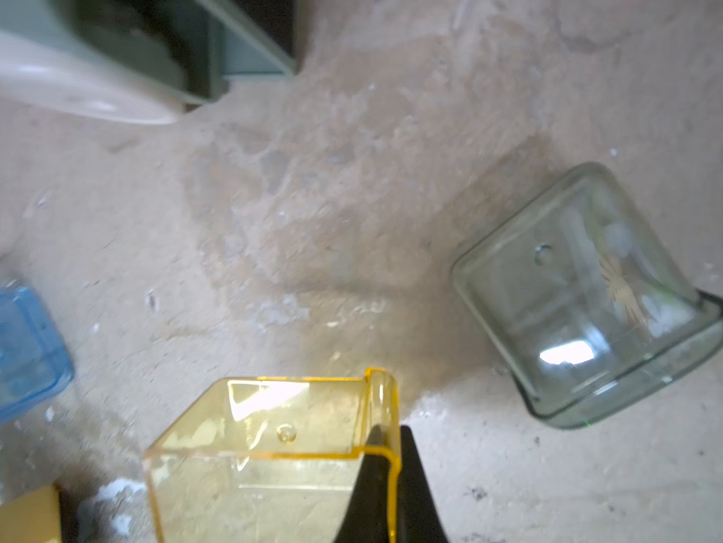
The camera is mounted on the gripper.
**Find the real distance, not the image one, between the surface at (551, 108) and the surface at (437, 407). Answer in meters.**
roughly 0.107 m

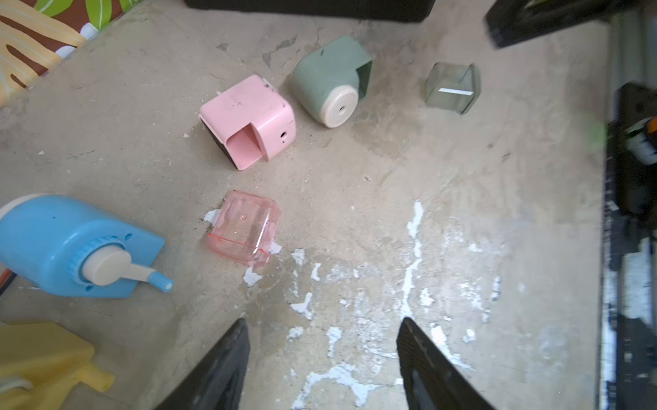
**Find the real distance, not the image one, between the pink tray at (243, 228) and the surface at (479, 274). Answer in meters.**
roughly 0.243 m

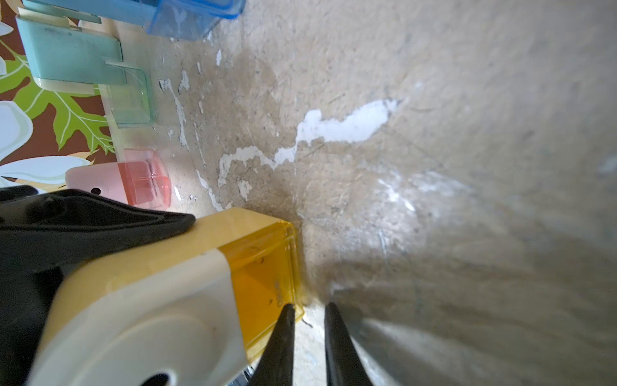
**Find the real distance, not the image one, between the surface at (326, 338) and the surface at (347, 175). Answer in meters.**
roughly 0.060 m

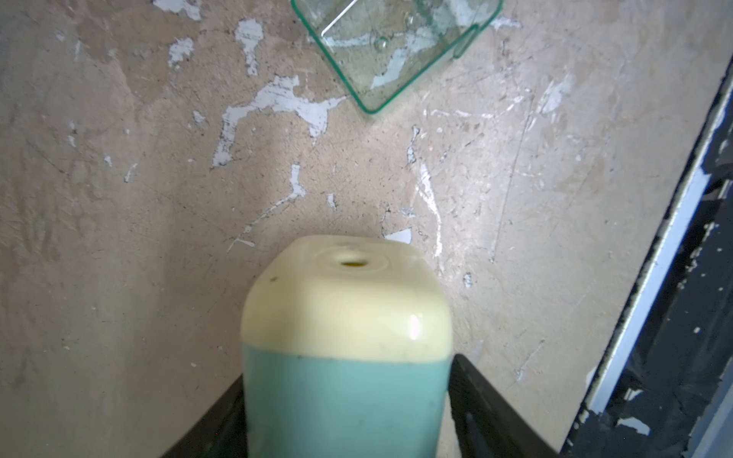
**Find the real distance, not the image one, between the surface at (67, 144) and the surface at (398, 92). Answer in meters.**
roughly 0.172 m

